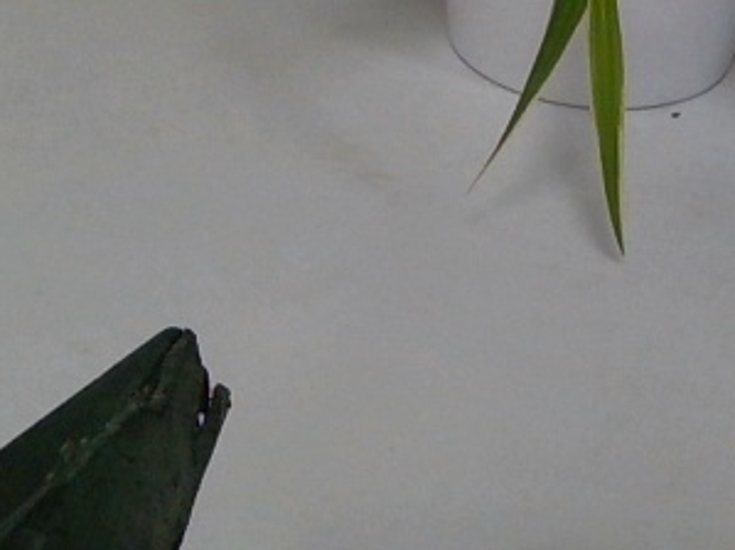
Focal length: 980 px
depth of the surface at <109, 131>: 412 millimetres
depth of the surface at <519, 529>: 252 millimetres
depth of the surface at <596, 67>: 287 millimetres
